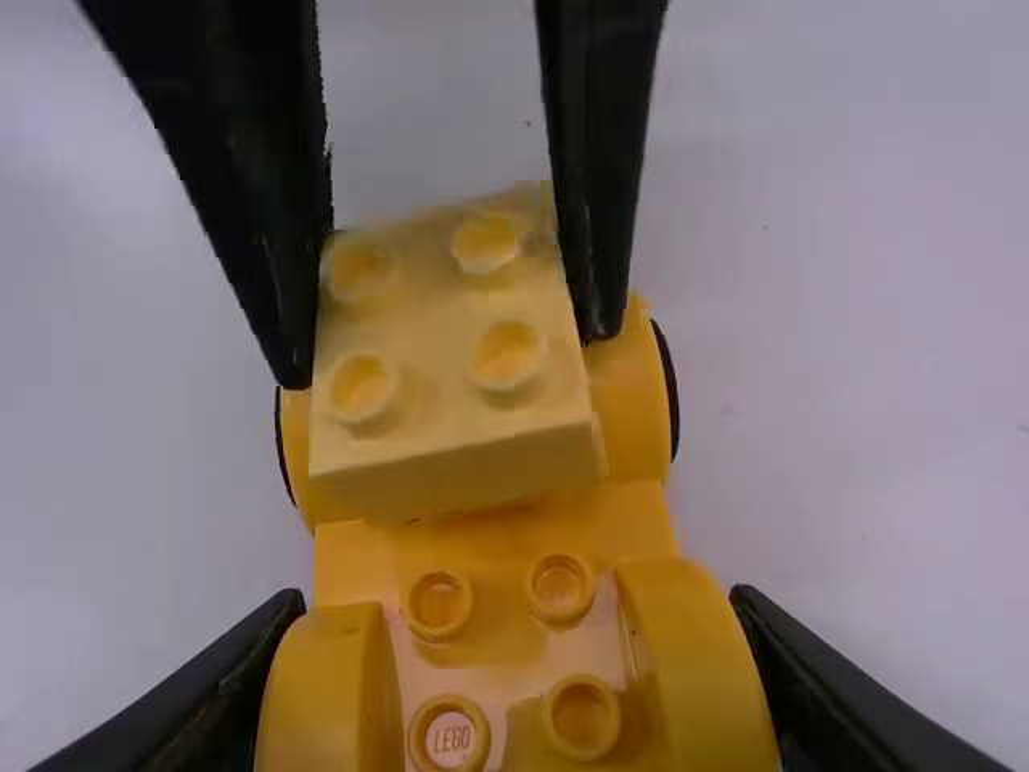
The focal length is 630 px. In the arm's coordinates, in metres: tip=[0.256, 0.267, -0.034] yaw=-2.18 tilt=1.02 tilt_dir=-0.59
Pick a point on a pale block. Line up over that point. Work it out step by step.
Pale block: at (450, 362)
Where the gripper would land: (520, 624)
Error right in the picture ≈ -0.007 m
Error up in the picture ≈ 0.020 m
Picture right, in the arm's axes = (cos(yaw), sin(yaw)) = (cos(-2.18), sin(-2.18)) = (-0.572, -0.820)
Picture up, in the arm's axes = (-sin(yaw), cos(yaw)) = (0.820, -0.572)
Move = error right * picture right + error up * picture up = -0.007 * (-0.572, -0.820) + 0.020 * (0.820, -0.572) = (0.020, -0.006) m
New position = tip + move = (0.256, 0.267) + (0.020, -0.006) = (0.276, 0.261) m
Distance to move = sqrt(0.020^2 + (-0.006)^2) = 0.021 m
Lined up before moving (within 0.02 m)? 0.021 >= 0.02, so no
